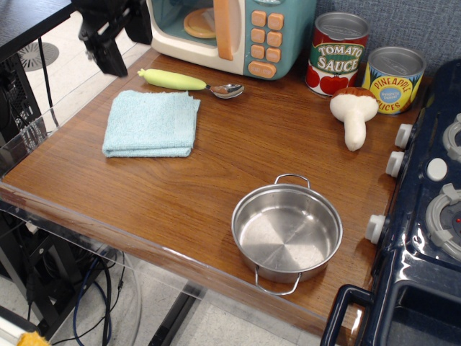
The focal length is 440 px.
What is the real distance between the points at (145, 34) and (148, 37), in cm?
0.5
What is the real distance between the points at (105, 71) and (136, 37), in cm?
5.9
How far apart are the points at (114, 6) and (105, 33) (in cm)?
3.0
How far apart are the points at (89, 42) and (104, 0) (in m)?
0.042
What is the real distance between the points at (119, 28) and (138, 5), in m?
0.036
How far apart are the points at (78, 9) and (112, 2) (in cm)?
4.1
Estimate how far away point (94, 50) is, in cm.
42.4
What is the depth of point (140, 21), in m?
0.473
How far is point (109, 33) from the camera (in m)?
0.438
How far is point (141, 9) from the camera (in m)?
0.460
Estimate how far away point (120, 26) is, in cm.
45.0
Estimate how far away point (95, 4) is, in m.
0.420
